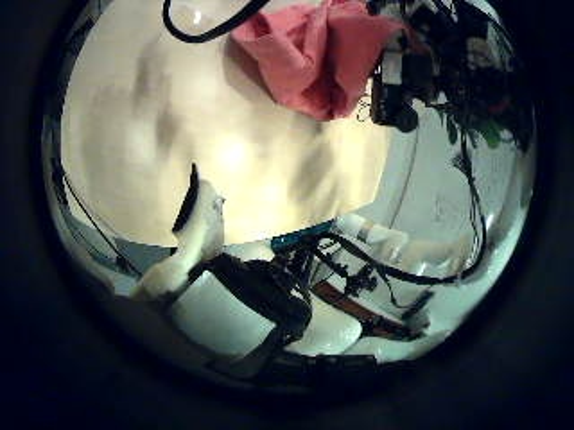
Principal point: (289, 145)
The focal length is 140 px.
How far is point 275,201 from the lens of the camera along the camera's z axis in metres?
0.265

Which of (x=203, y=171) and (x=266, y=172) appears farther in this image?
(x=266, y=172)

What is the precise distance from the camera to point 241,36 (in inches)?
5.77

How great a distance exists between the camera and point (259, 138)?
22.0 cm

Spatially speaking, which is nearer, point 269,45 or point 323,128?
point 269,45

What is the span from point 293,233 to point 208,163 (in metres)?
0.365

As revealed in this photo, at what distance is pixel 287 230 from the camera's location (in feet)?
1.004

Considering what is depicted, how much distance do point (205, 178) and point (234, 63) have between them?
0.568ft

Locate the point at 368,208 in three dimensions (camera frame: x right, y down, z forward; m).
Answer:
(0.775, 0.622, 1.129)

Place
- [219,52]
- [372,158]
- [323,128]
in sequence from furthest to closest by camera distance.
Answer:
1. [372,158]
2. [323,128]
3. [219,52]

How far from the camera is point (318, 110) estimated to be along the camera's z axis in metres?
0.261

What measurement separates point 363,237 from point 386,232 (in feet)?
0.311

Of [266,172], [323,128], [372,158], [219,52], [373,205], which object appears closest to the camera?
[219,52]

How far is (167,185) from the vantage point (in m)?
0.143

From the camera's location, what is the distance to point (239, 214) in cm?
21.9

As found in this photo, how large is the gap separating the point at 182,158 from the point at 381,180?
141.5 cm

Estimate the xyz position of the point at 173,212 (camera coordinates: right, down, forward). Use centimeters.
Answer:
(-17.4, 10.1, 14.9)

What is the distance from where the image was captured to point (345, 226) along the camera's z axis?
499 millimetres

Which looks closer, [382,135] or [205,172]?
[205,172]

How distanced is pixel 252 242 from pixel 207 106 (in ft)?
0.918

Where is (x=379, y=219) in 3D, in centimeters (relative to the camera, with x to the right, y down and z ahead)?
(85.4, 70.5, 102.8)

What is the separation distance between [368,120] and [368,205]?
3.466 feet

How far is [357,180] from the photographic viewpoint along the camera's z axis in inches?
19.73
